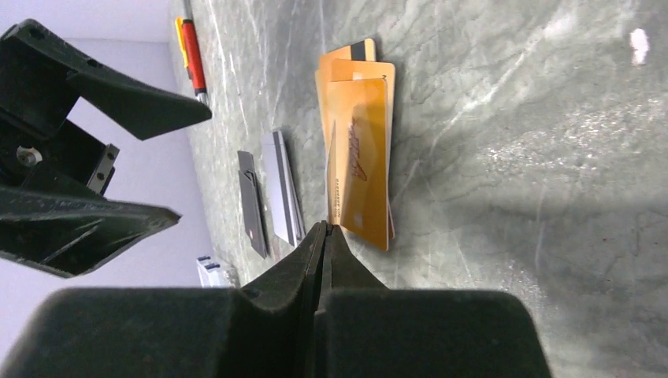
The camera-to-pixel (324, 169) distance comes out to 23 cm.
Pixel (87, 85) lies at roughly 23 cm from the camera.
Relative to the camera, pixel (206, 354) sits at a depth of 3 cm.
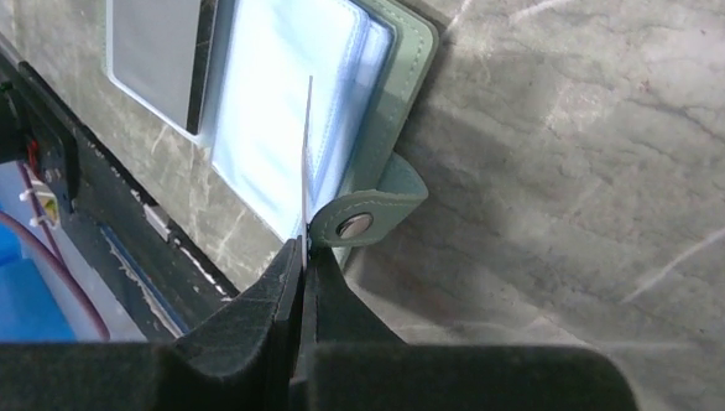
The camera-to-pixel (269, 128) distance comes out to 19 cm.
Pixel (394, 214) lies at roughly 15 cm from the camera.
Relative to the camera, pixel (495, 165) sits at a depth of 14 cm.
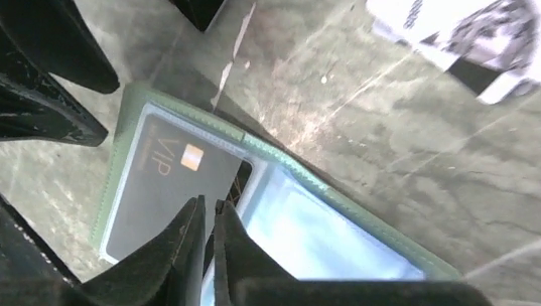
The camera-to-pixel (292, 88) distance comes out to 18 cm.
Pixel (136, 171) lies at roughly 22 cm from the camera.
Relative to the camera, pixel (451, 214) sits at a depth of 16 cm.
